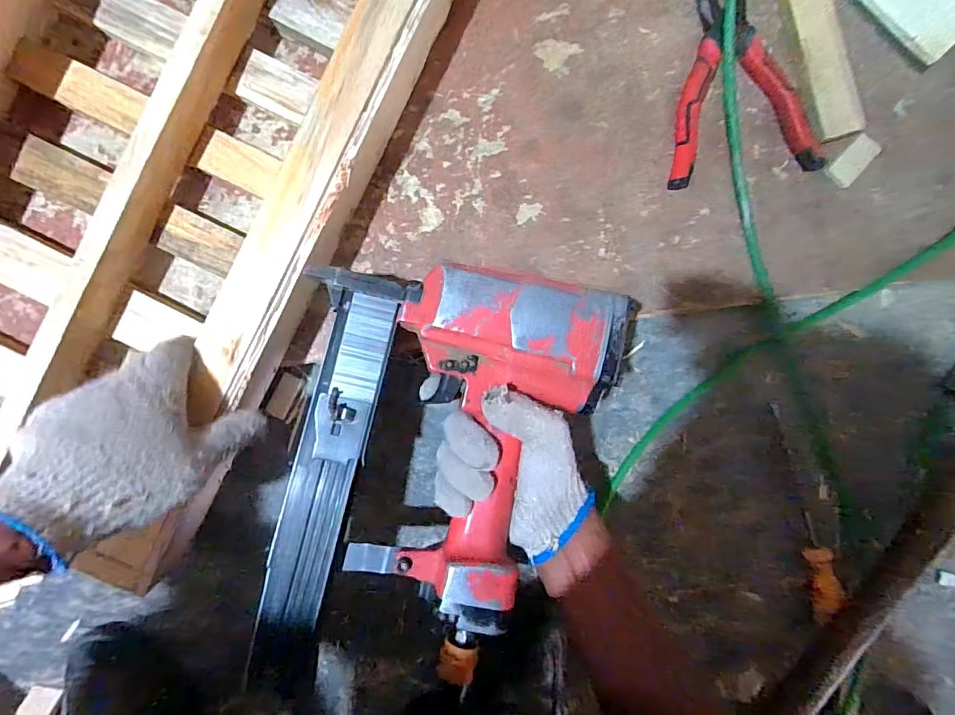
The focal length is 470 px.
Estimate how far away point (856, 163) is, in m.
0.426
